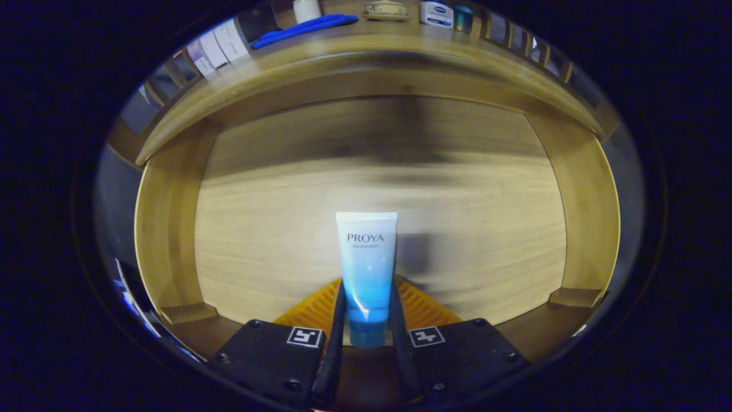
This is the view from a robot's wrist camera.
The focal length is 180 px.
At what distance from the camera does the surface at (475, 201) appear? Answer in mm. Answer: Somewhere near 147 millimetres.
Find the depth of the surface at (218, 224). Answer in mm. Answer: It's 150 millimetres away.
Depth estimate for the surface at (321, 238), please. Answer in mm. Answer: Estimated at 149 millimetres.
What depth does the camera see the surface at (298, 220) at? Answer in mm. Answer: Approximately 151 millimetres.
